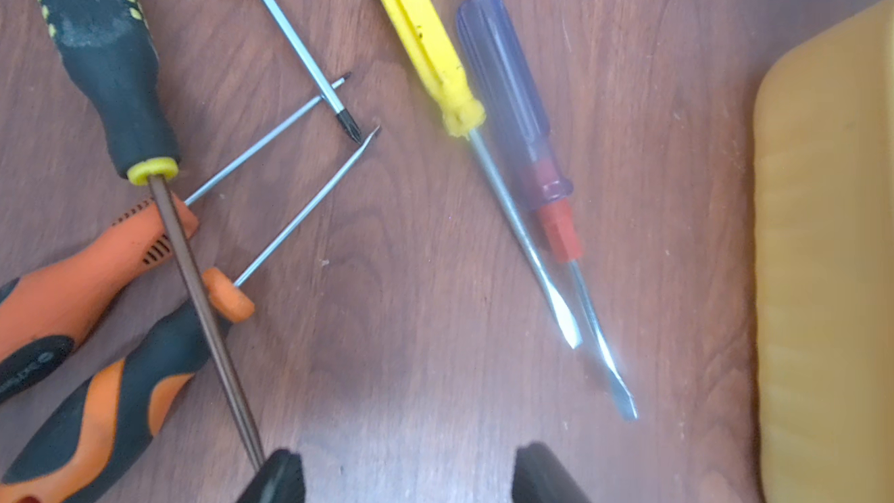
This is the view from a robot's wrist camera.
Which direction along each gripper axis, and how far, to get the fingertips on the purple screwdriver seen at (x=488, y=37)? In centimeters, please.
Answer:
right by 2.9 / up by 6.2 / forward by 11.9
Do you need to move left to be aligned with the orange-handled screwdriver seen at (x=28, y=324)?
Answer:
Yes.
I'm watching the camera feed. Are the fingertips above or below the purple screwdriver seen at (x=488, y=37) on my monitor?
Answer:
Below.
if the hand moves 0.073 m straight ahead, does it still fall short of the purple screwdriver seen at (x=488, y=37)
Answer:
Yes.
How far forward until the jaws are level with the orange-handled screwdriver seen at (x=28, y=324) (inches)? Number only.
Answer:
1.2
